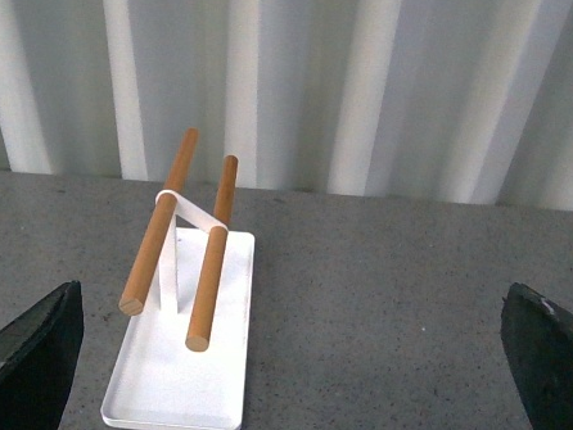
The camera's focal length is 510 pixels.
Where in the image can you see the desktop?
<409, 306>
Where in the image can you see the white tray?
<184, 383>
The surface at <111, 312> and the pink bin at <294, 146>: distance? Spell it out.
not found
